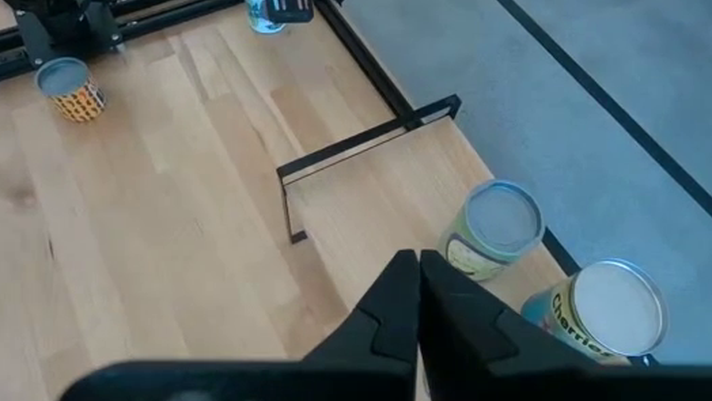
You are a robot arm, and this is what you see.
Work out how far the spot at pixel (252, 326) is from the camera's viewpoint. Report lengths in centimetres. 51.2
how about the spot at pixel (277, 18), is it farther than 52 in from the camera nope
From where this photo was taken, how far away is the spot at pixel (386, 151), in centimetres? 45.1
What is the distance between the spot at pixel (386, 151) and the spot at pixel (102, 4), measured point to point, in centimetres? 52.9
